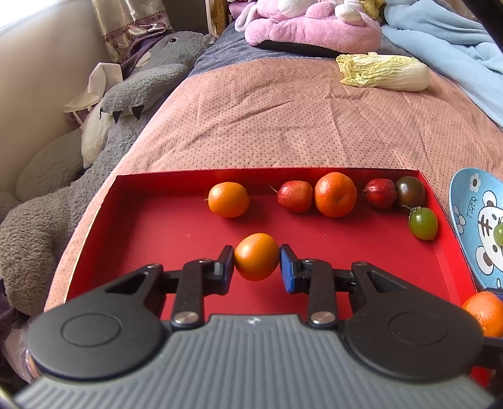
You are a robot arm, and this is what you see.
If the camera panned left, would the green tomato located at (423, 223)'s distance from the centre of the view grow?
yes

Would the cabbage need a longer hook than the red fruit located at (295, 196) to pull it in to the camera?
yes

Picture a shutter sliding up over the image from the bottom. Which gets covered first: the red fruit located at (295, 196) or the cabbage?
the red fruit

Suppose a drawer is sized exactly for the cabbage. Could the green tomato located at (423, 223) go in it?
yes

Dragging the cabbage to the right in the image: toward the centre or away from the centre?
away from the centre

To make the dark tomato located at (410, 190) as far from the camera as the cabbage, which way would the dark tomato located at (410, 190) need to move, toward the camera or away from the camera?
away from the camera

